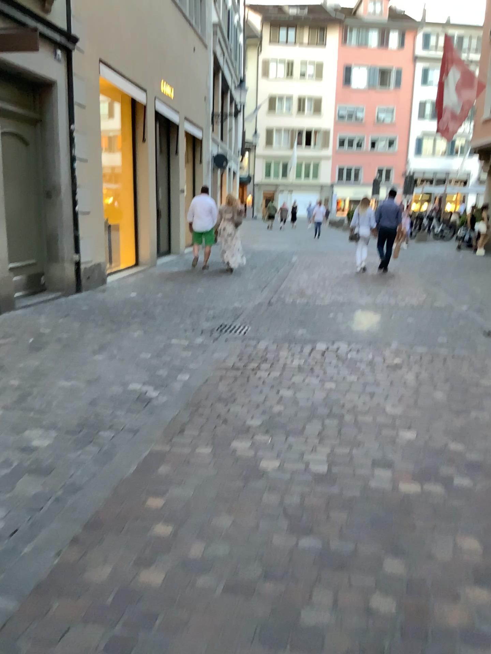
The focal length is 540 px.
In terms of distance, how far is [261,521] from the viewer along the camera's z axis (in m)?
2.27

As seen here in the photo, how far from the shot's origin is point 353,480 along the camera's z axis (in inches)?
105

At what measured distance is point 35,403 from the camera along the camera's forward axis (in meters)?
3.70

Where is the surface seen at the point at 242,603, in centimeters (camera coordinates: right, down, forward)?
(-1, 96, 184)

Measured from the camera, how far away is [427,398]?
3.66 meters

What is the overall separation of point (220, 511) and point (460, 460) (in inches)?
50.8

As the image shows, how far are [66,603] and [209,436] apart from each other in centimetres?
140

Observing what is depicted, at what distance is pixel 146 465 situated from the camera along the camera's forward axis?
2.79 metres

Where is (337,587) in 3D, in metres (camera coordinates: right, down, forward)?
(0.31, 0.91, 1.84)

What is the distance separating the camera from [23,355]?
188 inches

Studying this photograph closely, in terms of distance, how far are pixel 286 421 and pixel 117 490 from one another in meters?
1.20

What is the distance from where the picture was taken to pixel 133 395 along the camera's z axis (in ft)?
12.8

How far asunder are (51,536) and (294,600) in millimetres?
988

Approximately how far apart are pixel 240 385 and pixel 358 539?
6.58 ft

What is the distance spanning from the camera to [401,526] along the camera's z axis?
2.27 metres

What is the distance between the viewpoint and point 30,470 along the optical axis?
2.71 meters

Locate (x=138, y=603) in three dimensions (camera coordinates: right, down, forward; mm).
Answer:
(-356, 949, 1824)

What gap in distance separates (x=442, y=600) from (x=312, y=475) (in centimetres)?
95
